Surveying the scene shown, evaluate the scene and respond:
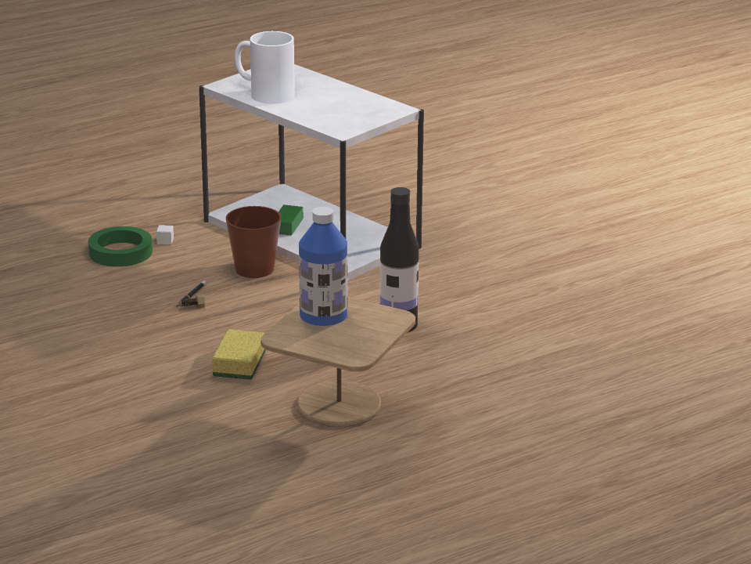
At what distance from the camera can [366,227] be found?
3401mm

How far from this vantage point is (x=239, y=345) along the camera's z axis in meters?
2.990

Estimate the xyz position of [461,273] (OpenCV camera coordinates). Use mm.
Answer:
(142, -14, 3278)

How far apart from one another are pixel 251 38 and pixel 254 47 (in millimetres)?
24

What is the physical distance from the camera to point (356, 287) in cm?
323.3

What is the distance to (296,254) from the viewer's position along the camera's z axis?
130.27 inches

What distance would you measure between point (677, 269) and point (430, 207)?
471 millimetres

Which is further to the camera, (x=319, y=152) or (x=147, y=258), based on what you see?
(x=319, y=152)

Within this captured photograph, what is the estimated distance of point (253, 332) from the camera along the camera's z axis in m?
3.025

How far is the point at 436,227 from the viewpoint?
3.436 meters

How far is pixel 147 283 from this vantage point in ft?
10.632

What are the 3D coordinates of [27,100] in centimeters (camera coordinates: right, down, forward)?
(-69.6, -36.2, 394.8)

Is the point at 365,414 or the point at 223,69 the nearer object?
the point at 365,414

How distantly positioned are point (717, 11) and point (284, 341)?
2.005 metres

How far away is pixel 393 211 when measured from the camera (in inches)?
118.77

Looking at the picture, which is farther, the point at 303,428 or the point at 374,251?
the point at 374,251

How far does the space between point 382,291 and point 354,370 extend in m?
0.355
